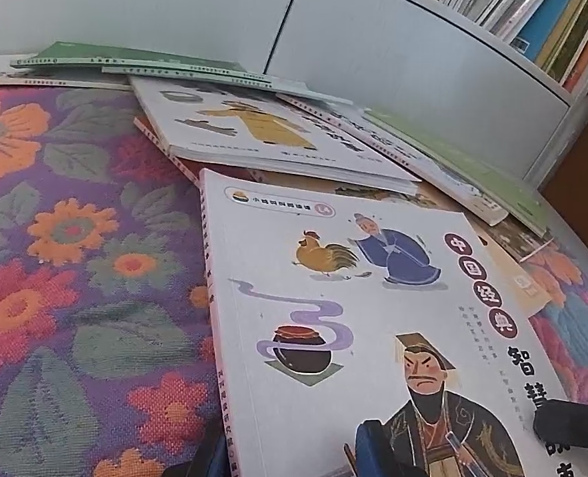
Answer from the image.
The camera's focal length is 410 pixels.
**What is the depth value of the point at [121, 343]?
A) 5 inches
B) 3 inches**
A

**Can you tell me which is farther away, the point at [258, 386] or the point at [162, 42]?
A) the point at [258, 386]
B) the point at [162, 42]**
B

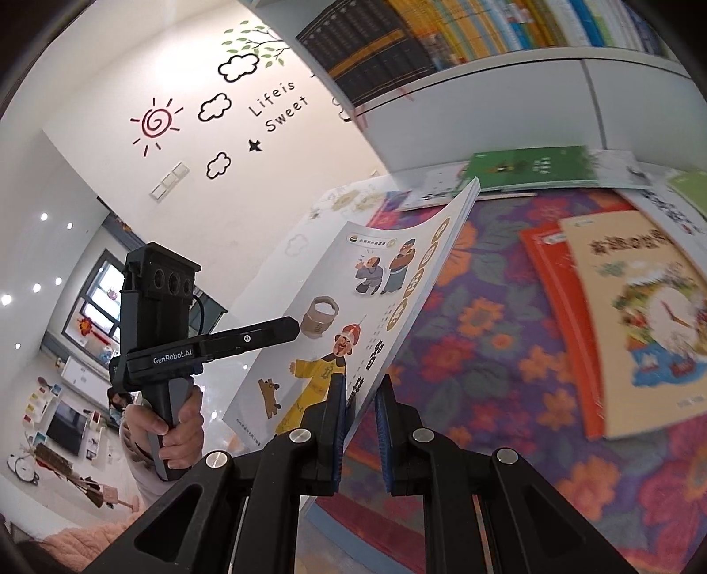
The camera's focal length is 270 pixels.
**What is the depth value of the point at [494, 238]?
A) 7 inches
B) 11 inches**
B

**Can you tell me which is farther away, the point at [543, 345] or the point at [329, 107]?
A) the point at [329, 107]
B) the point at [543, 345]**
A

